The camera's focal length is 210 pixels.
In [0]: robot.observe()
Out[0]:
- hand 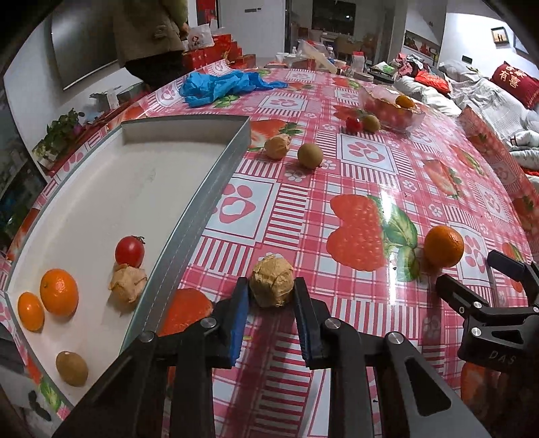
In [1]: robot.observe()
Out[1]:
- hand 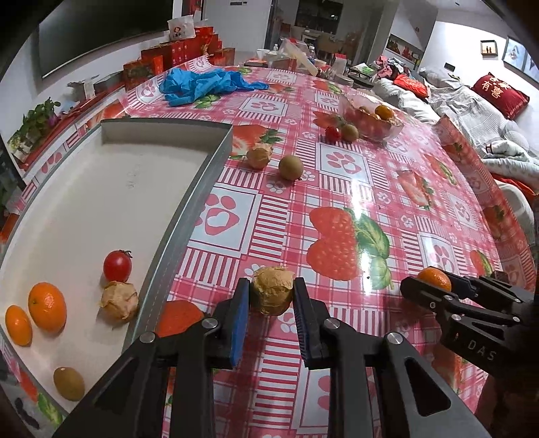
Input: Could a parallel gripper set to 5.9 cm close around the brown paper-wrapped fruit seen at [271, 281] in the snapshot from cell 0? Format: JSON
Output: {"answer": true}
